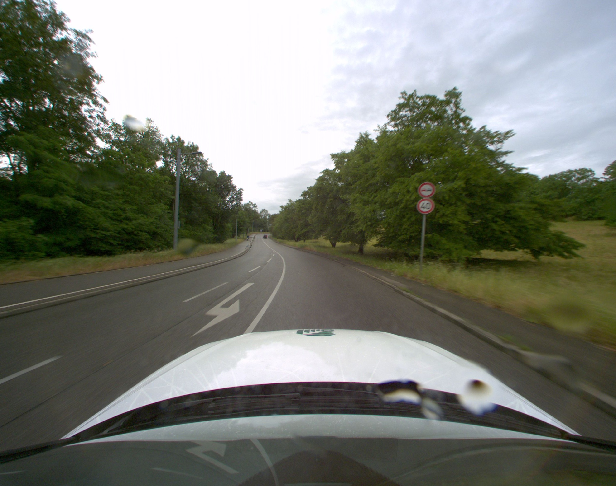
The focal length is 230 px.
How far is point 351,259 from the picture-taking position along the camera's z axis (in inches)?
711

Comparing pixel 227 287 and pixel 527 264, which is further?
pixel 527 264

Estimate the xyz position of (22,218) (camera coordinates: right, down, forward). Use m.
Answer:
(-12.13, -0.94, 9.65)

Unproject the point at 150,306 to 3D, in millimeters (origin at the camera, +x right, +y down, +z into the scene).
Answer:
(-4045, 1606, 5750)

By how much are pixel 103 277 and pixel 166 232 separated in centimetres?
1143

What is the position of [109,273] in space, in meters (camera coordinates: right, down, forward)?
(-8.89, 1.41, 10.13)

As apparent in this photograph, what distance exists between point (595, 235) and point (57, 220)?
55079 millimetres

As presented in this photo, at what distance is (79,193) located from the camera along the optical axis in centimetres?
1349

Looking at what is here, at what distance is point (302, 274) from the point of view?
36.1 feet

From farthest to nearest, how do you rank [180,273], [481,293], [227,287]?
[180,273], [227,287], [481,293]

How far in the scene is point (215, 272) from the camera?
1206 cm

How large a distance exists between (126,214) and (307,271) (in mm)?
12850

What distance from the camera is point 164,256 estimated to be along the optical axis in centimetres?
1584

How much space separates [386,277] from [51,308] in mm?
10267

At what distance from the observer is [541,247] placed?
14177mm

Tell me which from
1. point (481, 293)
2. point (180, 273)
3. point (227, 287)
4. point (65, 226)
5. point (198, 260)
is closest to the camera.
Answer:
point (481, 293)

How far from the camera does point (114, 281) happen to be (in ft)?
28.6

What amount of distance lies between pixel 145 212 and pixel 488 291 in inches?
845

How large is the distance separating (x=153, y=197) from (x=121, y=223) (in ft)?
26.9

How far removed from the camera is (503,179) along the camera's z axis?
39.6 feet

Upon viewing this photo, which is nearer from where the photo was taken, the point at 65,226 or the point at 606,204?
the point at 65,226

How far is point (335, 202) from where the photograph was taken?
2345 cm

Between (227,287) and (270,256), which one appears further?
(270,256)
